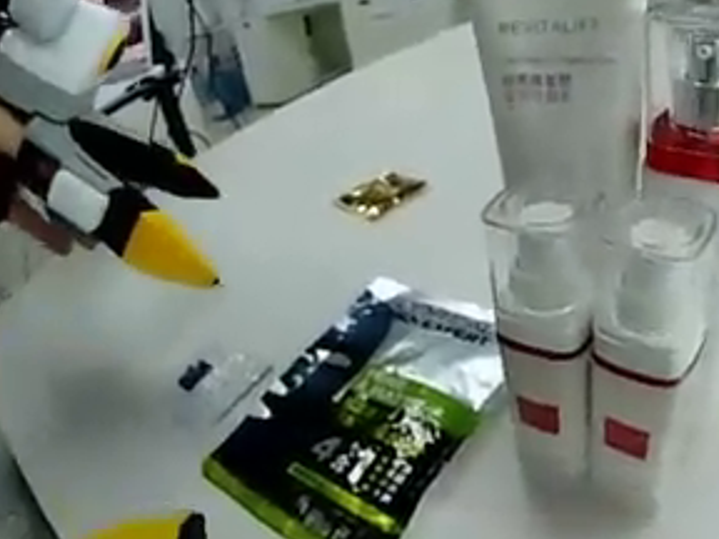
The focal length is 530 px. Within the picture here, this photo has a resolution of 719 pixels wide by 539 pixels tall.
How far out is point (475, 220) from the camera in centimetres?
37.2

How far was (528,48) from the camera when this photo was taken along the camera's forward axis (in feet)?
0.488

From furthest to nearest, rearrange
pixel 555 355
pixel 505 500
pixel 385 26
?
pixel 385 26, pixel 505 500, pixel 555 355

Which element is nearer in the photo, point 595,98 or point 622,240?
point 622,240

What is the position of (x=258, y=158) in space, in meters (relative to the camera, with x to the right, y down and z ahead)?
(-0.128, -0.133, 0.633)

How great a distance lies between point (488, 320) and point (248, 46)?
366.8 centimetres

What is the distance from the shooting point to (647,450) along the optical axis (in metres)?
0.135

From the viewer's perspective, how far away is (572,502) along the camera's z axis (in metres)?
0.179

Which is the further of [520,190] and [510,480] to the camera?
[510,480]

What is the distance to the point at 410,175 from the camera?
1.530ft

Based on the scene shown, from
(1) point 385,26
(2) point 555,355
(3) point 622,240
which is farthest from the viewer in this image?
(1) point 385,26

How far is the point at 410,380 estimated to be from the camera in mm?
255

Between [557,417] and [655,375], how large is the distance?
0.139ft

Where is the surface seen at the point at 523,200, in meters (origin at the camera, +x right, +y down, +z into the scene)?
(0.043, -0.019, 0.137)

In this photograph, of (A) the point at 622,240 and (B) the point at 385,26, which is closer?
(A) the point at 622,240

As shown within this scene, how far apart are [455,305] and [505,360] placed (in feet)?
0.468

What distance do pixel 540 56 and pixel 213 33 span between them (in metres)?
3.901

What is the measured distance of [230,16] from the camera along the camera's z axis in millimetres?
3468

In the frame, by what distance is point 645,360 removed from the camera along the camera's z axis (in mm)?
119

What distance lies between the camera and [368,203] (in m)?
0.442

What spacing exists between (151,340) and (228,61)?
12.003 feet

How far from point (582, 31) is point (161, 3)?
13.451ft

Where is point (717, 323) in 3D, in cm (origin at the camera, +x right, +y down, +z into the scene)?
(11.9, 1.8, 14.7)
